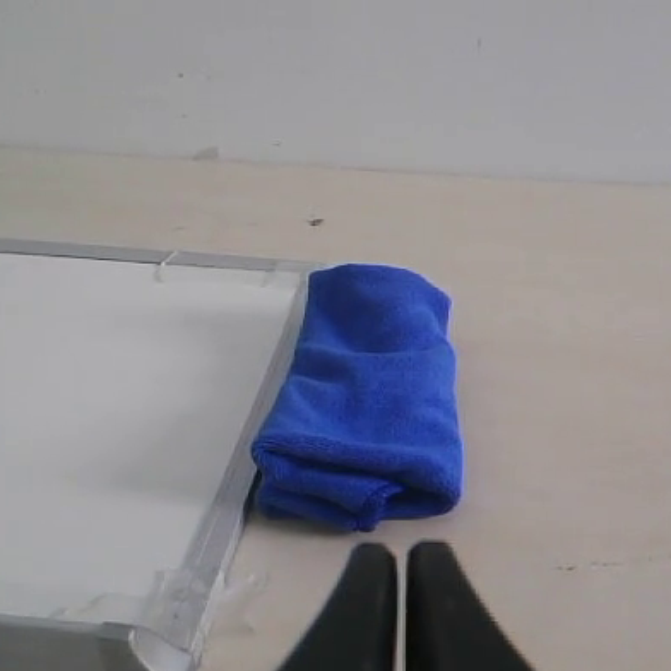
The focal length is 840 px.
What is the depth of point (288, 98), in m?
0.637
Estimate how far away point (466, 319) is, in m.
0.496
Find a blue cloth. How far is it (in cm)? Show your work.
Location: (365, 411)
Endpoints: (278, 397), (456, 397)
Size in the image = 456 - 278 = 178 px
True size ~ 8.5 cm
Depth = focal length * true size / size in the image = 840 * 8.5 / 178 = 40.1 cm
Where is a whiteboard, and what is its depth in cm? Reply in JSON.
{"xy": [40, 428], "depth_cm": 40.3}
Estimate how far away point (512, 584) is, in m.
0.337
